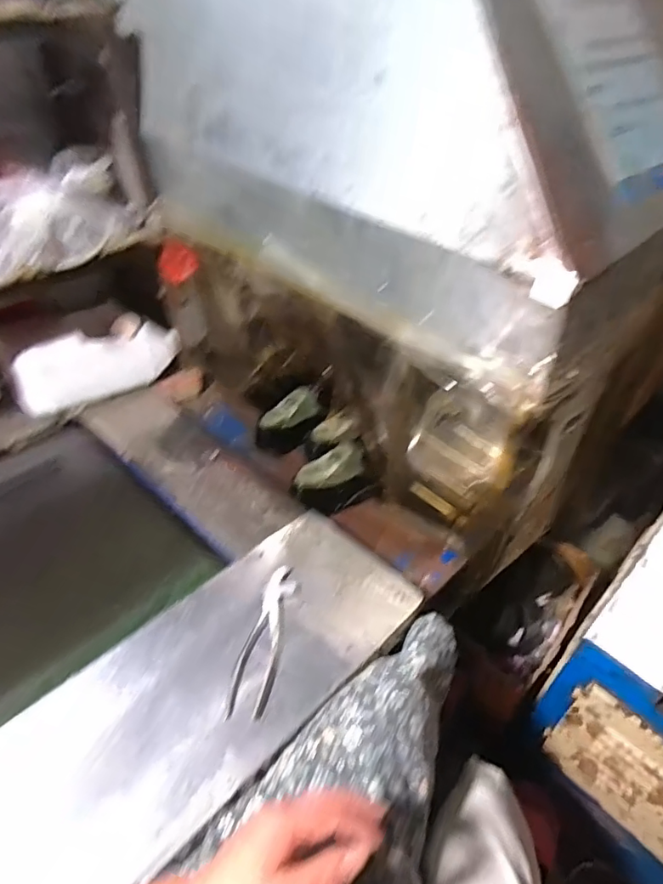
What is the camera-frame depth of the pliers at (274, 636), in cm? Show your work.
Opposite edges: (276, 568), (230, 718)
Actual size parallel to the image plane ≈ 19.1 cm
Size in the image = √((276 − 230)² + (718 − 568)²) = 157 px
Focal length ≈ 540 px
Distance from the camera = focal length × actual size ÷ size in the image = 540 × 19.1 ÷ 157 = 65.7 cm
